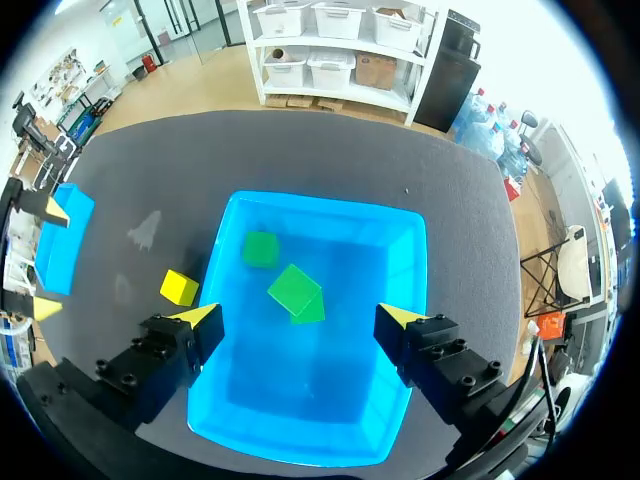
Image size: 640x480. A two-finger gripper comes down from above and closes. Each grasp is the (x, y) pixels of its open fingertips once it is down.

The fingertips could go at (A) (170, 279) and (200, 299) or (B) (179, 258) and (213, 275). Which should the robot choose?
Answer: A

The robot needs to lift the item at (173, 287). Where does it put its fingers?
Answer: [[171, 316], [201, 261]]

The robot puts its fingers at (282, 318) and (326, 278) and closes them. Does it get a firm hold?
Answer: Yes

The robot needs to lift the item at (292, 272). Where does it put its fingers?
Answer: [[275, 273], [321, 312]]

